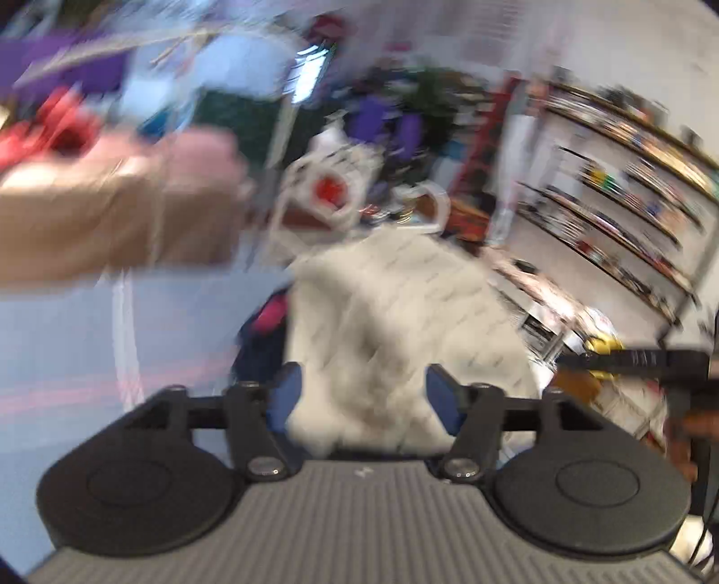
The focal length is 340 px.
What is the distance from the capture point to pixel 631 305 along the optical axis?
194.0 centimetres

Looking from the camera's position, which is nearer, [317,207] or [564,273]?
[317,207]

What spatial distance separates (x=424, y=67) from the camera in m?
2.75

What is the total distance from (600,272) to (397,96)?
8.030 ft

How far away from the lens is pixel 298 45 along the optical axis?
2.91m

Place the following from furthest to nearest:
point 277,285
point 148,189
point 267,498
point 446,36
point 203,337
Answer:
point 446,36
point 148,189
point 277,285
point 203,337
point 267,498

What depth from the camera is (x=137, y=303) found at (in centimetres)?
32.1

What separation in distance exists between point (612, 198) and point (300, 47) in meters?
3.42

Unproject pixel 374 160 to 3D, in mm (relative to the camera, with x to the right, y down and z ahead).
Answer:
(40, -394, 973)

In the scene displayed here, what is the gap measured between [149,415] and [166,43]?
12.044ft

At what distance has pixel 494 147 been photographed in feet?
7.79

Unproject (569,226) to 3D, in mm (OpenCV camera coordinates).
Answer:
(1650, -493, 2236)

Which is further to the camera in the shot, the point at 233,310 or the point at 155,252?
the point at 155,252

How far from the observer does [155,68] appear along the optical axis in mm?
2188

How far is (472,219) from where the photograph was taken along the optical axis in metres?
2.31

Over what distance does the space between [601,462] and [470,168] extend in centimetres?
282.1

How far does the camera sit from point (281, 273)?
42.3cm

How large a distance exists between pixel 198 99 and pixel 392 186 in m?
2.66

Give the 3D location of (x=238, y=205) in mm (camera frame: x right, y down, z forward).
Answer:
(-459, -310, 1151)

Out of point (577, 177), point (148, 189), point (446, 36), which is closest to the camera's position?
point (148, 189)

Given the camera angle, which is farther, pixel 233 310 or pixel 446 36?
pixel 446 36

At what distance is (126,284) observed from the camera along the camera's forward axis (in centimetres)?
34.3

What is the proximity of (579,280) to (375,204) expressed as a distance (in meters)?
2.13
